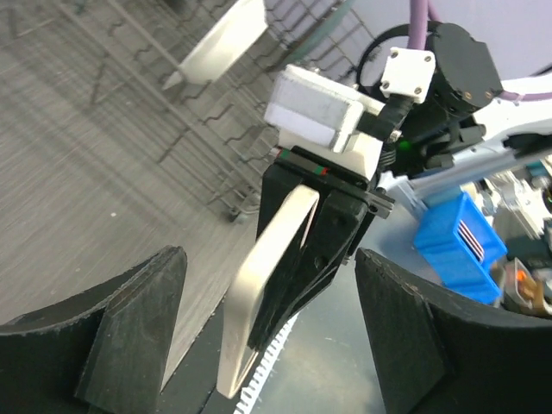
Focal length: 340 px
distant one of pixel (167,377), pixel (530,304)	pixel (530,304)
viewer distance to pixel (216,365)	461 mm
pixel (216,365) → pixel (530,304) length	3396 mm
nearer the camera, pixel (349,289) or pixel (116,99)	pixel (116,99)
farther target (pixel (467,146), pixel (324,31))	pixel (324,31)
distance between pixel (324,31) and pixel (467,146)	315 mm
